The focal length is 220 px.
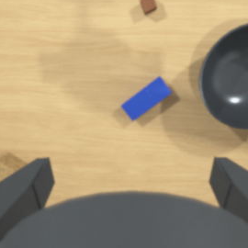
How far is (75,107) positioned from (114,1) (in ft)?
0.65

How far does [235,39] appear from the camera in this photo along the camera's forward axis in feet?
1.12

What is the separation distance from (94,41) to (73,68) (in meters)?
0.06

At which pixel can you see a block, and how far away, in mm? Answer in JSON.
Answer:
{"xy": [146, 98], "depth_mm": 386}

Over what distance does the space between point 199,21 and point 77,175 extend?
1.213 ft

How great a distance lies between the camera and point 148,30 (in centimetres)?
37.8

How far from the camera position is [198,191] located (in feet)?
1.46

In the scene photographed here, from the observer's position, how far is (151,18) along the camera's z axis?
37.3 cm

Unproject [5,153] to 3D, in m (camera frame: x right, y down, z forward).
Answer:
(-0.245, 0.062, 0.464)

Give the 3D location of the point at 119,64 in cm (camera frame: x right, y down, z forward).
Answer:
(-0.7, -10.6, 39.7)

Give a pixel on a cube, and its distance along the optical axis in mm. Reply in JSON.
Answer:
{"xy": [148, 4], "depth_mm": 349}

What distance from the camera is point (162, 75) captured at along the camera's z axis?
39.4cm

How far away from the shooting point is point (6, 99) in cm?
43.4

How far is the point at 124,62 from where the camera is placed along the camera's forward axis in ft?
1.29

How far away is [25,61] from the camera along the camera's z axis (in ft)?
1.35

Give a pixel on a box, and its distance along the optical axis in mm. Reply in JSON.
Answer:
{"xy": [5, 166], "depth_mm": 423}
